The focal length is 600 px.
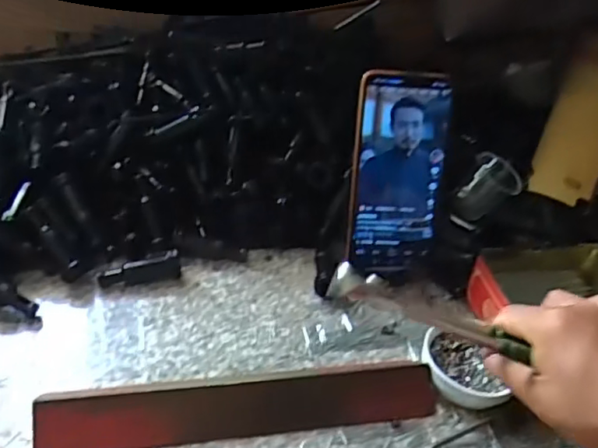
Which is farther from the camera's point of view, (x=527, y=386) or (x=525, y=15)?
(x=525, y=15)

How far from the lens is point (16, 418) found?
0.39 metres

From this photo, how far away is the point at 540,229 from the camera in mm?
566

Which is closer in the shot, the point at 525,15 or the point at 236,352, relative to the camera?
the point at 236,352

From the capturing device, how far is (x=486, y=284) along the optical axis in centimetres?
48.9

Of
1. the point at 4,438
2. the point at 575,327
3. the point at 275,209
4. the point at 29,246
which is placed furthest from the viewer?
the point at 275,209

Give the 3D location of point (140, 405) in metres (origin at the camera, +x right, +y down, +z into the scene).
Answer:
(-0.103, 0.118, 0.387)

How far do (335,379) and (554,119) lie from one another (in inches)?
17.36

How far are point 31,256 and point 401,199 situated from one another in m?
0.31

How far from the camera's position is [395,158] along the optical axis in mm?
493

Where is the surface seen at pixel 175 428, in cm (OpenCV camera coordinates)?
(-8.0, 13.3, 38.8)

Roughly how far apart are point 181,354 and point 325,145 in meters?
0.23

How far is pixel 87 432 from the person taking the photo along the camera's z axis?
1.227ft

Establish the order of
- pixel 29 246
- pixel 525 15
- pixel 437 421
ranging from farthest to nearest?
1. pixel 525 15
2. pixel 29 246
3. pixel 437 421

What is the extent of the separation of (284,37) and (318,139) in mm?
122

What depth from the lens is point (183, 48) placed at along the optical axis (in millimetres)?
594

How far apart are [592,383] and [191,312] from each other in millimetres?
292

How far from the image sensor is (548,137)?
2.240ft

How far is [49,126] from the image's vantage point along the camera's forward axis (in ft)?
1.77

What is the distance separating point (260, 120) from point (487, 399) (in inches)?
12.67

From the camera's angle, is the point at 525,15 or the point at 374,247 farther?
the point at 525,15

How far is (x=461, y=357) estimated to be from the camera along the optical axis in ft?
1.48

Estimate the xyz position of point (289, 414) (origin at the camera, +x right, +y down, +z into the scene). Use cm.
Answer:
(-0.7, 13.1, 41.0)
